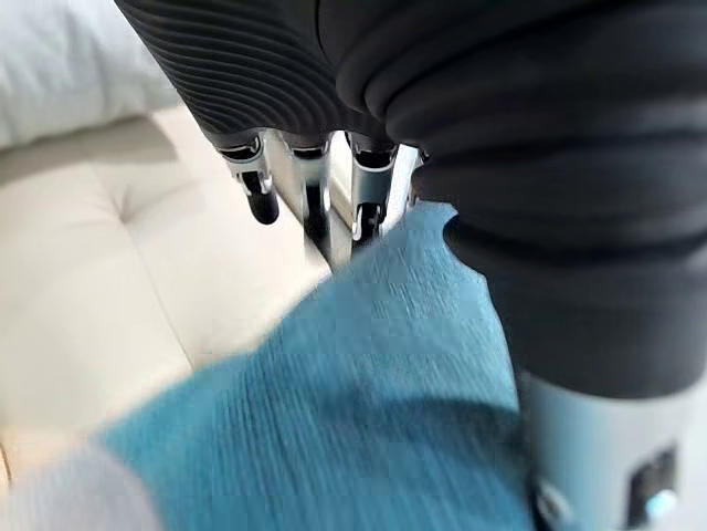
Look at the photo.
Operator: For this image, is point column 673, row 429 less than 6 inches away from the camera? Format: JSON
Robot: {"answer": true}
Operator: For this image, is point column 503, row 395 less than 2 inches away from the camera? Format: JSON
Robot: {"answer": false}
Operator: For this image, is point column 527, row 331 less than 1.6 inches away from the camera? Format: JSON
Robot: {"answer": false}
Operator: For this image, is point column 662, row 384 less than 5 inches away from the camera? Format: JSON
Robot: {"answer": true}
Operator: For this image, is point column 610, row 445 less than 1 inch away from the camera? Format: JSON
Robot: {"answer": false}
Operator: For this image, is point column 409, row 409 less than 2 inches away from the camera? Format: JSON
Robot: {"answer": false}
